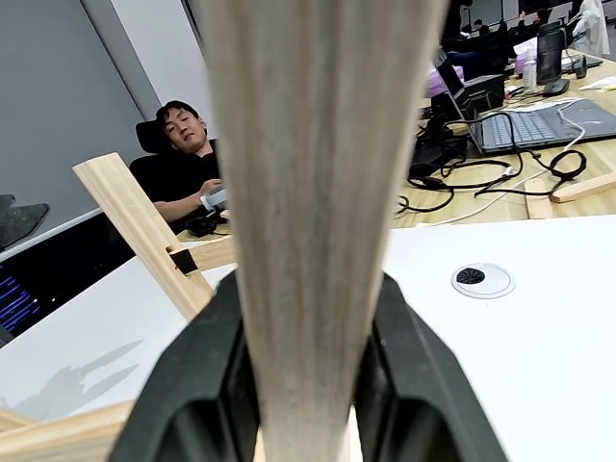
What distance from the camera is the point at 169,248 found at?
249 millimetres

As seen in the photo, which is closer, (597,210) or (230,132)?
(230,132)

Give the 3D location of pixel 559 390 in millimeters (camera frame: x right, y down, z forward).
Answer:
(176, 100, 202)

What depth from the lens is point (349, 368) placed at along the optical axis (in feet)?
0.218

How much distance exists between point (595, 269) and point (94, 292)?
2.544 feet

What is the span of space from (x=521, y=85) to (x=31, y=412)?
1.638 meters

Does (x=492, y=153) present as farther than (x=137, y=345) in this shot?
Yes

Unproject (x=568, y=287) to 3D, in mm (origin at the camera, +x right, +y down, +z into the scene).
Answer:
(244, 37, 272)

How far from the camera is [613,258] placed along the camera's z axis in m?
0.282

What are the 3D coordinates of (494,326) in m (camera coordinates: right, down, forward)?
(0.167, 0.071, 0.262)

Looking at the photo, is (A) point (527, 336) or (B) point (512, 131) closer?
(A) point (527, 336)

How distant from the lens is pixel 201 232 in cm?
73.7

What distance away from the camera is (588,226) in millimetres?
331

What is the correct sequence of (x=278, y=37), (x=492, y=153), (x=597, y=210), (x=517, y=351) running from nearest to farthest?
(x=278, y=37), (x=517, y=351), (x=597, y=210), (x=492, y=153)

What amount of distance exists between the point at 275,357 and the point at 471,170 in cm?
64.5

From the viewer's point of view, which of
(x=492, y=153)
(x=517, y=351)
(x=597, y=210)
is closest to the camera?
(x=517, y=351)

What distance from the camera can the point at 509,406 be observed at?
204 millimetres

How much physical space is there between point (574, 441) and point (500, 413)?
0.134ft

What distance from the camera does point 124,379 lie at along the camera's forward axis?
349 mm

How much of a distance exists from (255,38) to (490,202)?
512 millimetres

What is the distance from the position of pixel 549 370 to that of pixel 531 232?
19.9cm

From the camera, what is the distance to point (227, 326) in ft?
0.218

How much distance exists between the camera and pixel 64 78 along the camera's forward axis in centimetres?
133.4
